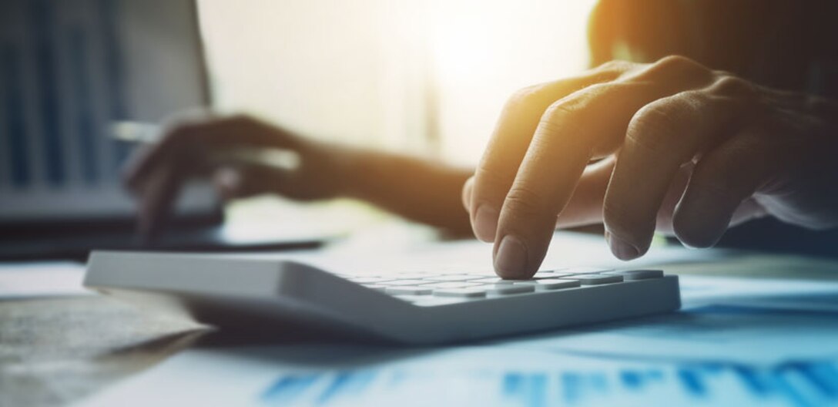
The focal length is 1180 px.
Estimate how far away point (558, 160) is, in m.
0.389
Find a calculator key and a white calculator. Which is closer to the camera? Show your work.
Calculator key: at (551, 284), depth ≈ 34.7 cm
White calculator: at (378, 298), depth ≈ 30.8 cm
Comparison: 30.8 < 34.7
Closer: white calculator
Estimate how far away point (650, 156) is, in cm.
37.7
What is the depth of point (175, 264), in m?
0.315
